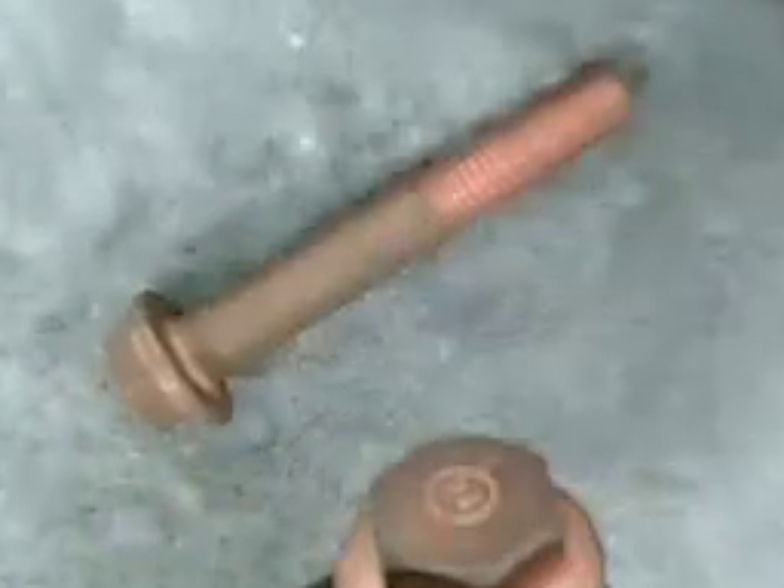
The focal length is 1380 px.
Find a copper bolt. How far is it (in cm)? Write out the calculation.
Location: (173, 362)
Opposite edges: (122, 388), (593, 146)
Apparent span = sqrt((593 - 122)^2 + (388 - 146)^2) = 530 px
True span ≈ 6.9 cm
Distance = focal length * true span / apparent span = 1380 * 6.9 / 530 = 18.0 cm
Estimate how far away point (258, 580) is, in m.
0.207
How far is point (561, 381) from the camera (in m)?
0.199
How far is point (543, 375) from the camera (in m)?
0.198
